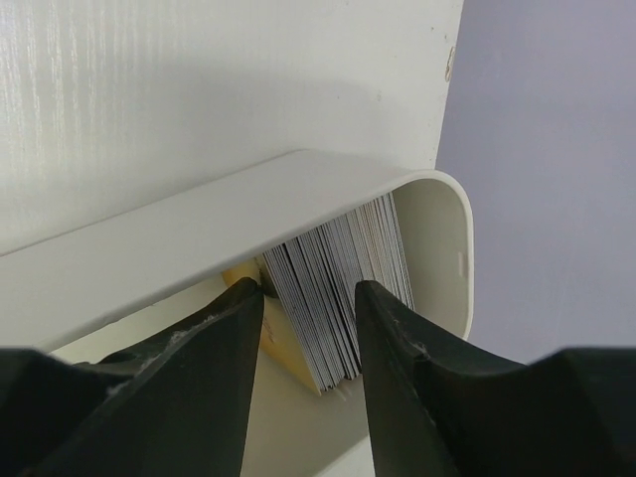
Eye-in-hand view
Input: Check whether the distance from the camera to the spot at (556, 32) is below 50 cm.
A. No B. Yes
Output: B. Yes
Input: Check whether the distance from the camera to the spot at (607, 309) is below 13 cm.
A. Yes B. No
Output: B. No
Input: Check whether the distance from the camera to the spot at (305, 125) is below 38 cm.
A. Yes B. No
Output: A. Yes
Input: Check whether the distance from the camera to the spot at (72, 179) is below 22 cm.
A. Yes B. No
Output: A. Yes
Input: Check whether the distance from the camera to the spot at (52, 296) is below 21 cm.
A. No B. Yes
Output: B. Yes
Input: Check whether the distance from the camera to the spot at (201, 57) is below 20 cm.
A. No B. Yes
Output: B. Yes
